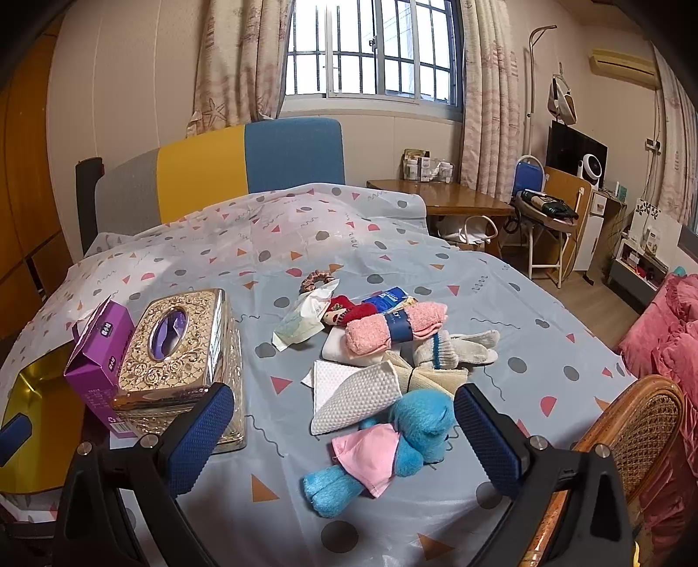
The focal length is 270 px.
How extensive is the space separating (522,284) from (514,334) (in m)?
0.19

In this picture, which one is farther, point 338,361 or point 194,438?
point 338,361

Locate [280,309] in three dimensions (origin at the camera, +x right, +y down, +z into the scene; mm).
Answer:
(-100, 6, 426)

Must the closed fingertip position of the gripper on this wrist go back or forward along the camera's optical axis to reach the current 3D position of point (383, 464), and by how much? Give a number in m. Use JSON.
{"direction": "forward", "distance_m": 0.059}

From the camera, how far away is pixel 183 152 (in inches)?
30.77

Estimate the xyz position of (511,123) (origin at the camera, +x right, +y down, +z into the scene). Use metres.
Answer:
(0.931, -1.003, 0.995)

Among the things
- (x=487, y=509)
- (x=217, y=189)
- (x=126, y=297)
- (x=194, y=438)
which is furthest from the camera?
(x=217, y=189)

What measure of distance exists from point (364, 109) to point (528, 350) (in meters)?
1.32

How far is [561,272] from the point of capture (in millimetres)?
1405

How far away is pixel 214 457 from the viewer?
22.2cm

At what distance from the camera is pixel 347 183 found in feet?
4.14

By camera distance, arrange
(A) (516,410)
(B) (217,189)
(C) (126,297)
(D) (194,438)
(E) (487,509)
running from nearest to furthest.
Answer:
(D) (194,438), (E) (487,509), (A) (516,410), (C) (126,297), (B) (217,189)

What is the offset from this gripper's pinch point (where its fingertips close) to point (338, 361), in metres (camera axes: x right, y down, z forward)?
(-0.006, 0.034, 0.203)

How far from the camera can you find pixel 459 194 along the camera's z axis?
105.5 cm

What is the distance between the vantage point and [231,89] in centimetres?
78.2

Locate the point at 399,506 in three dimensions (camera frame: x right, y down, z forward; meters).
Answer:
(0.051, 0.176, 0.184)

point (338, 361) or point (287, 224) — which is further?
point (287, 224)

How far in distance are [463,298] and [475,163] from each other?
1140 millimetres

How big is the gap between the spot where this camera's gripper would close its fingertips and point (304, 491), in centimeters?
13.6

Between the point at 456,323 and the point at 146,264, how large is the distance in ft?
2.34

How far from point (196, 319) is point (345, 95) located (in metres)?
1.34

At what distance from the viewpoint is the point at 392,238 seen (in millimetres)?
645

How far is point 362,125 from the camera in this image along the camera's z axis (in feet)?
3.65

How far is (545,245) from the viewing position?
58.24 inches

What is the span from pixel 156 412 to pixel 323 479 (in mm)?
153

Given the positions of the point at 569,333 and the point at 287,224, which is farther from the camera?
the point at 287,224

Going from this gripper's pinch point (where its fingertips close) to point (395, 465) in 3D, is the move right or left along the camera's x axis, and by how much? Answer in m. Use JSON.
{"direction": "right", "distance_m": 0.042}
